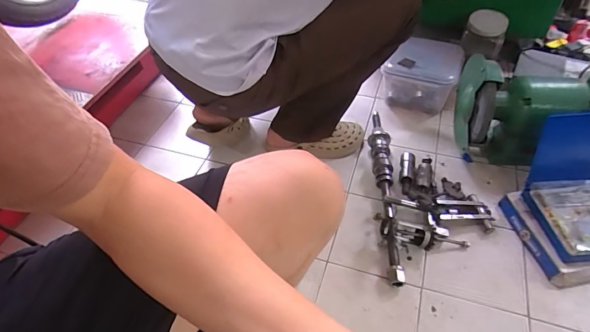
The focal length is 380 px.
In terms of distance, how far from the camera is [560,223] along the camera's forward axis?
2.651 feet

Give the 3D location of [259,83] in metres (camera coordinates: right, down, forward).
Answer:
(-0.067, -0.155, 0.711)

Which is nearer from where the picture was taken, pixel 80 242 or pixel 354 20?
pixel 80 242

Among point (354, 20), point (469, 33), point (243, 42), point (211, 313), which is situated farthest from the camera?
point (469, 33)

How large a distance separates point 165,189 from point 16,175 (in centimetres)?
10.5

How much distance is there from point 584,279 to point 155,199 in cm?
85.8

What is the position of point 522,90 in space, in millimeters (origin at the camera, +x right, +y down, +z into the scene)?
(566, -188, 941)

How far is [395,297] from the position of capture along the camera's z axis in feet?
2.494

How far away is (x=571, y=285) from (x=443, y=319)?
27.5 centimetres

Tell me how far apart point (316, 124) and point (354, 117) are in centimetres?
17.1

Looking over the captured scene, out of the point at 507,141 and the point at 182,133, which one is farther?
the point at 182,133

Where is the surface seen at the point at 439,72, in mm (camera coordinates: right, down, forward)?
(404, -262, 1057)

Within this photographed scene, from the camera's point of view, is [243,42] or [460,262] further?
[460,262]

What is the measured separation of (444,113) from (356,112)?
0.266 meters

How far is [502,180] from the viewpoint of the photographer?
3.165 feet

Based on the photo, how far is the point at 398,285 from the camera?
772 mm

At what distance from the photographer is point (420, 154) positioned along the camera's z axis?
1.028 metres

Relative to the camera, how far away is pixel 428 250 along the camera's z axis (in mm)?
815

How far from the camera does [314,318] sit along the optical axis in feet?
0.912

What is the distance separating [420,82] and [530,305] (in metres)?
0.625

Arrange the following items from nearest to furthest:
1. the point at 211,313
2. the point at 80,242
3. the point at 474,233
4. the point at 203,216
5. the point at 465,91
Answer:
the point at 211,313 → the point at 203,216 → the point at 80,242 → the point at 474,233 → the point at 465,91

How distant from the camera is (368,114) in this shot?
1.123 meters

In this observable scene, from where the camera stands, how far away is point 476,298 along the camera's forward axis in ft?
2.487
